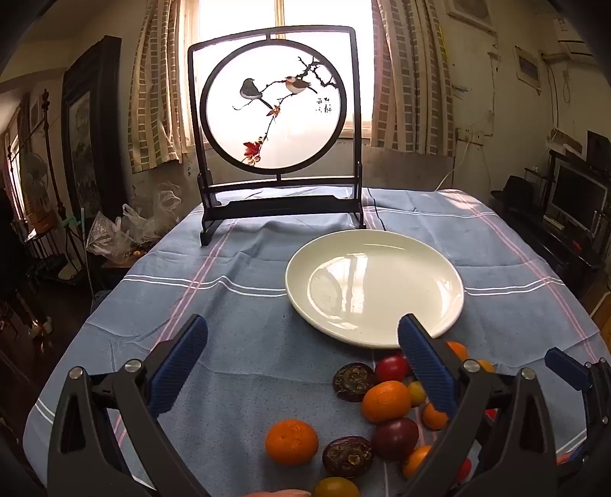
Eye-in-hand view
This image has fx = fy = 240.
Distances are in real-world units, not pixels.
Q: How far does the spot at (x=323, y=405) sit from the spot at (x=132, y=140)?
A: Around 128.0 cm
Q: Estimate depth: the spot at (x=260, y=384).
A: Around 21.1 cm
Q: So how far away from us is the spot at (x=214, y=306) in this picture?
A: Around 30.4 cm
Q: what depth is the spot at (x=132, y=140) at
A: Around 83.8 cm
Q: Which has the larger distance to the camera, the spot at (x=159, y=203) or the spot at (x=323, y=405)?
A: The spot at (x=159, y=203)
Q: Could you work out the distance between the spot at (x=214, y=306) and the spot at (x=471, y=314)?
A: Around 36.6 cm
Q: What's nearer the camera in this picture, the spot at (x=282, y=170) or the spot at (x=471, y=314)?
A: The spot at (x=471, y=314)
